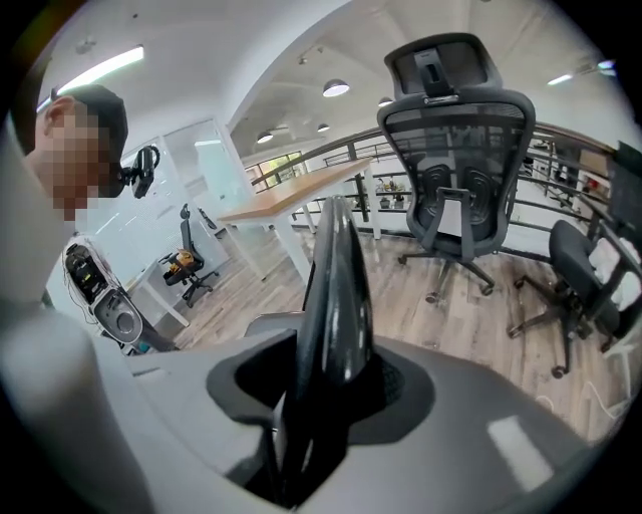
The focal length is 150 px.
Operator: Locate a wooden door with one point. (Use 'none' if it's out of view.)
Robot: none
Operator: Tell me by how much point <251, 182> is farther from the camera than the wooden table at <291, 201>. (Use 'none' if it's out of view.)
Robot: Estimated 1.943 metres.
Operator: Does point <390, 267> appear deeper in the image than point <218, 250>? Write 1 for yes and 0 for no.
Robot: 0
